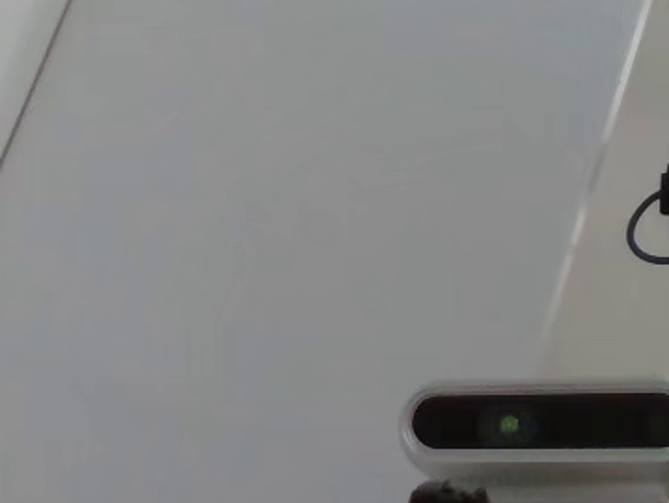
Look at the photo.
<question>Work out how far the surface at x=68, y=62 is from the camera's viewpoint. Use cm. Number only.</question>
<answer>82.7</answer>
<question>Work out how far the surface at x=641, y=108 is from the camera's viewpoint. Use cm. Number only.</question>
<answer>195.3</answer>
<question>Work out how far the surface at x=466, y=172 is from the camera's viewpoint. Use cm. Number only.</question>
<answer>79.1</answer>
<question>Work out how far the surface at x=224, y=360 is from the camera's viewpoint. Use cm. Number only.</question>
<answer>76.5</answer>
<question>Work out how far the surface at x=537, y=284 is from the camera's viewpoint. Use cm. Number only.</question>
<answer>76.6</answer>
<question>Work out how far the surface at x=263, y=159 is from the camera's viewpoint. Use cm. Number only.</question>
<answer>80.2</answer>
